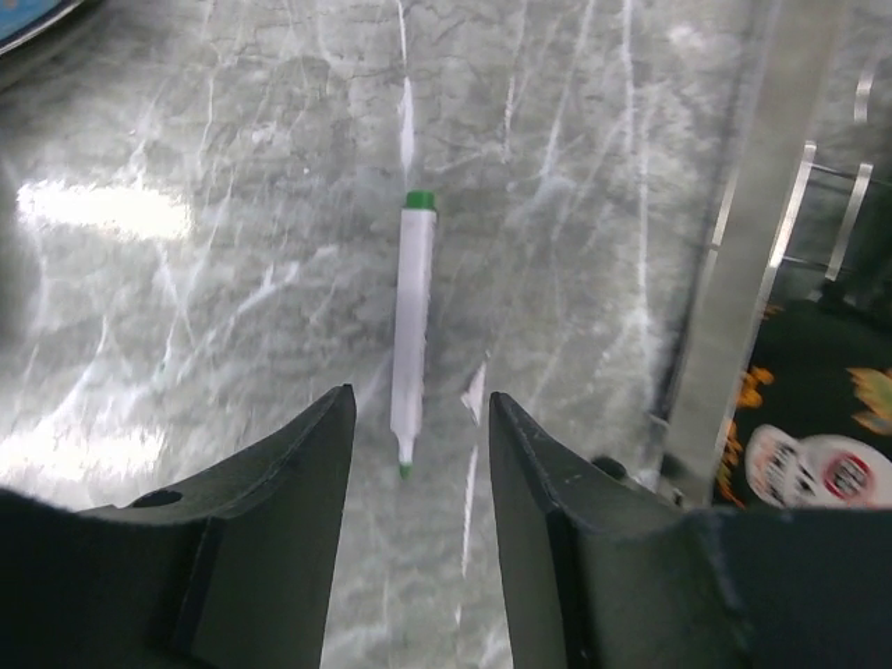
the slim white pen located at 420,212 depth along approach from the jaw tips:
8.7 cm.
